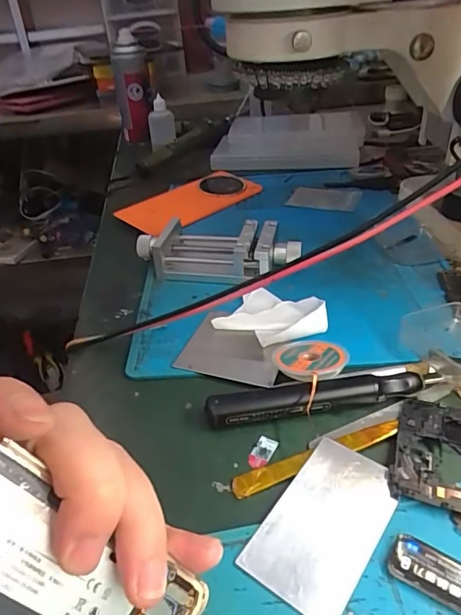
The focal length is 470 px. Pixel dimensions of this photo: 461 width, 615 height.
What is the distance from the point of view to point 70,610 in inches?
5.60

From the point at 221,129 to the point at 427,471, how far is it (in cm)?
55.8

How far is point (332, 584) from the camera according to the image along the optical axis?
192mm

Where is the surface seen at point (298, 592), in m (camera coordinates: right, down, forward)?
(0.027, 0.115, 0.190)

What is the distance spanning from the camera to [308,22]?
0.29m

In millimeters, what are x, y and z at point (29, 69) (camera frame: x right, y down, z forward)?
(-446, -530, 1045)

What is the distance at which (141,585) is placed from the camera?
143 millimetres

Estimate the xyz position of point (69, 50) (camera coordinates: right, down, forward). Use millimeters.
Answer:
(-343, -548, 1001)

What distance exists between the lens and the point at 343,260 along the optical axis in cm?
38.7

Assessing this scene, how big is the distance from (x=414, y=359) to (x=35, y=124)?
2.558 ft

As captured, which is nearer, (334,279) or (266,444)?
(266,444)

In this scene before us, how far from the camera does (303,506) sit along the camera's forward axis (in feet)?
0.72

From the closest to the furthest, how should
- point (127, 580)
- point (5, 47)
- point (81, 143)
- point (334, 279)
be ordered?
point (127, 580)
point (334, 279)
point (5, 47)
point (81, 143)

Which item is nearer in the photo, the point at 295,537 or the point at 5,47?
the point at 295,537

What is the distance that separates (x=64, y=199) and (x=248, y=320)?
0.91m

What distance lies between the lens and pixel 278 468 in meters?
0.24

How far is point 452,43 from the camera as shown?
303mm

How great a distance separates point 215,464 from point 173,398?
0.06 metres

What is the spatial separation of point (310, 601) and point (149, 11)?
1.13m

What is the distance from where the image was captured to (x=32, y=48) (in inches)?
42.62

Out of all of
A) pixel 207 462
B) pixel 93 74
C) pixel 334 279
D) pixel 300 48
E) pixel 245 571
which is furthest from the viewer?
pixel 93 74

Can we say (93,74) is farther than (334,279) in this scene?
Yes

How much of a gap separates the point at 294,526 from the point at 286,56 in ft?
0.91
